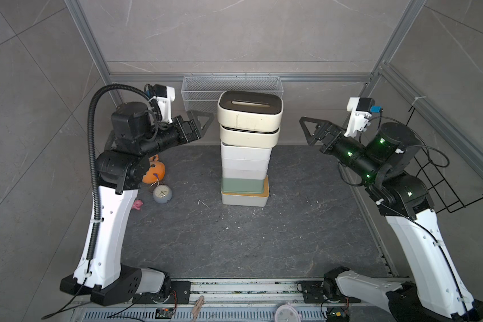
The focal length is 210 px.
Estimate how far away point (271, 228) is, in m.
0.909
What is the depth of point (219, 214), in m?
0.954
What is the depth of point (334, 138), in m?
0.459
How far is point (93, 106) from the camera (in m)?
0.370
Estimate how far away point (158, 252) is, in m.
0.846
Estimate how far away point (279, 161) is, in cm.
115.5
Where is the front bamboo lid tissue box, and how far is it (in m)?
(229, 164), 0.781 m
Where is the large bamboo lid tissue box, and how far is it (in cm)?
(249, 199), 96.1 cm
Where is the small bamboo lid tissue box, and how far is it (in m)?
(235, 173), 0.827 m
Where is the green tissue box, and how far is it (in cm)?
(228, 184), 88.5 cm
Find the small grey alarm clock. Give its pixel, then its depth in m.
(162, 193), 0.969 m
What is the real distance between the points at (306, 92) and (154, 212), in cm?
91.6
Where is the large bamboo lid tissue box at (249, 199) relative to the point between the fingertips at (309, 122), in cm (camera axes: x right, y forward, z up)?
-12.0, 40.7, -28.0
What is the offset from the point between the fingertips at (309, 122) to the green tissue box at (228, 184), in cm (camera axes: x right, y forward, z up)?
-21.6, 33.1, -20.3
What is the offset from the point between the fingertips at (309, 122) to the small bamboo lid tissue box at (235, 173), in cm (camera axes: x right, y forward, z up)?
-19.1, 27.3, -15.1
